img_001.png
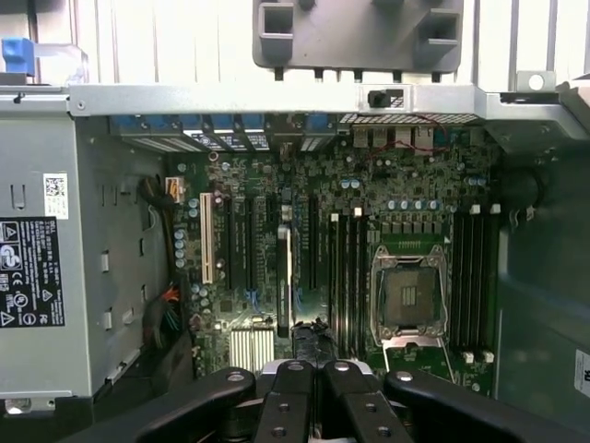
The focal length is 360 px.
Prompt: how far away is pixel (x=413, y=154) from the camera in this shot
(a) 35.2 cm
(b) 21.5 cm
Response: (a)

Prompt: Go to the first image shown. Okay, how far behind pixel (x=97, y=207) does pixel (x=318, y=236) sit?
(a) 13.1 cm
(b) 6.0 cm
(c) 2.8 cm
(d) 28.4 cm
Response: (a)

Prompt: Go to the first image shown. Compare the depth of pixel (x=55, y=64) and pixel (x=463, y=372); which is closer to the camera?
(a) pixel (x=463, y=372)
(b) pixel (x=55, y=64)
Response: (b)

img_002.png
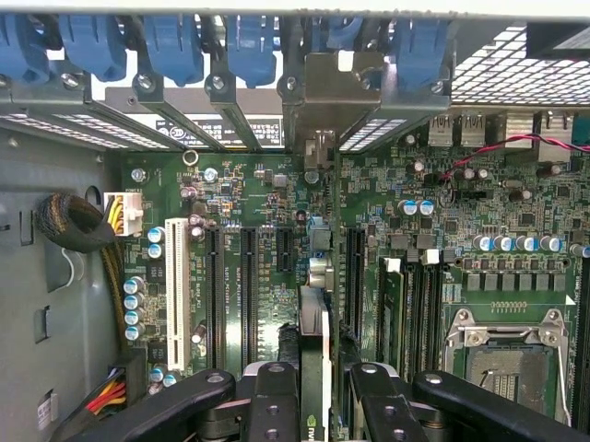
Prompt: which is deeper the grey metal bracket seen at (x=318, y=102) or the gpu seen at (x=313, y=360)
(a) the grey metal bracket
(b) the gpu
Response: (b)

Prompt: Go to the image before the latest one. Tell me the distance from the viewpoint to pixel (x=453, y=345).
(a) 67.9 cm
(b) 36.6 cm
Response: (b)

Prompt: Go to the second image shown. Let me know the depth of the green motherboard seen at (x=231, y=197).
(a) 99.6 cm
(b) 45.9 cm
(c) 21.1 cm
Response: (c)

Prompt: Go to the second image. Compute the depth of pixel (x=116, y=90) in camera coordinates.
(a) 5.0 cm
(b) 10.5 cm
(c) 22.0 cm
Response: (b)

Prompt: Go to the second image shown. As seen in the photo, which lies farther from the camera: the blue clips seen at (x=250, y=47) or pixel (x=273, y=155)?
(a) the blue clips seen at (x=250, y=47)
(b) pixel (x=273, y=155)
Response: (b)

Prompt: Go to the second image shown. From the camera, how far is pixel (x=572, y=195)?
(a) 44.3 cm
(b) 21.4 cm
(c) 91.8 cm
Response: (b)

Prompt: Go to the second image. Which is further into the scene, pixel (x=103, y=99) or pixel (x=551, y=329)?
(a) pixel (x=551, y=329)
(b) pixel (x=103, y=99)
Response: (a)

